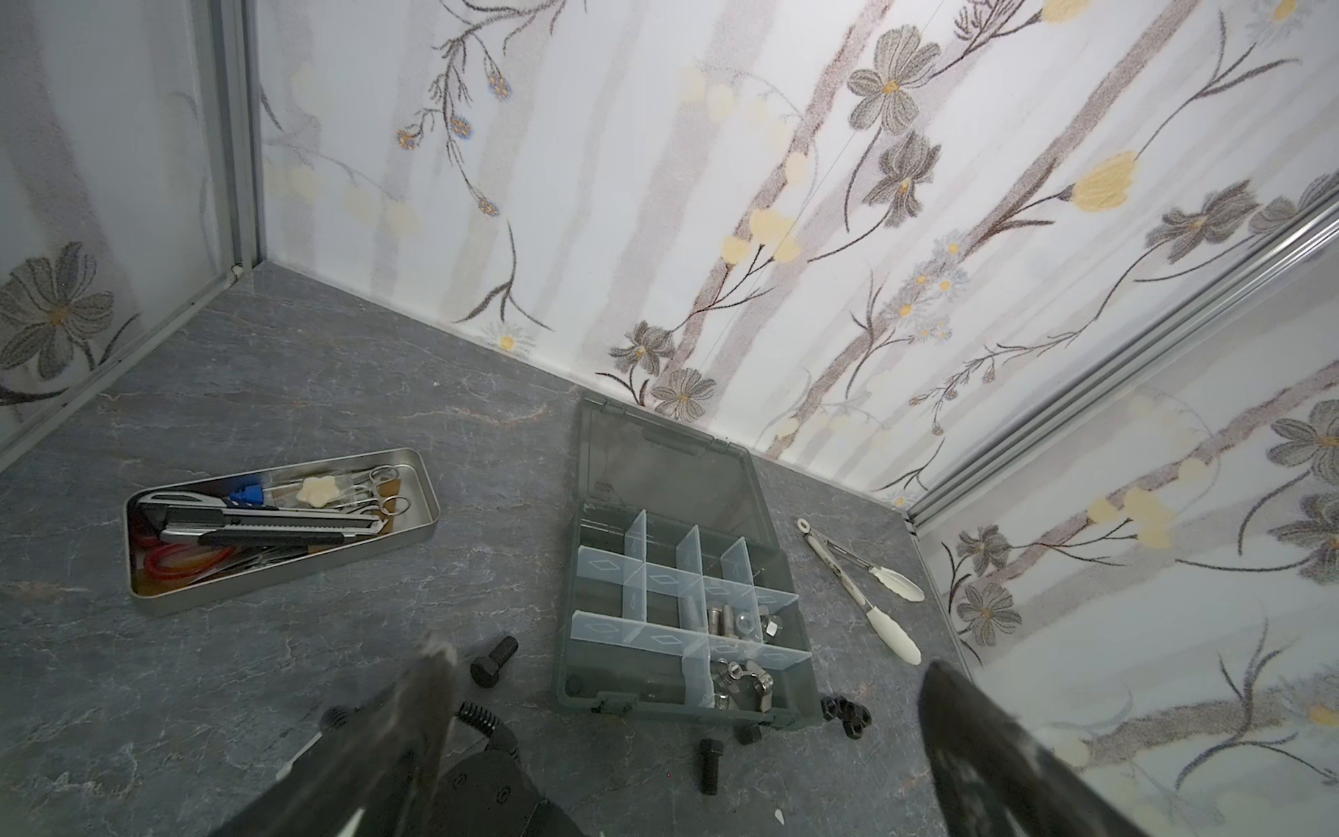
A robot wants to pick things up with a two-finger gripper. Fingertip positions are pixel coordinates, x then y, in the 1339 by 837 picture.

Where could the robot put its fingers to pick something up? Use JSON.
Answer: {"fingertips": [[483, 642], [510, 685]]}

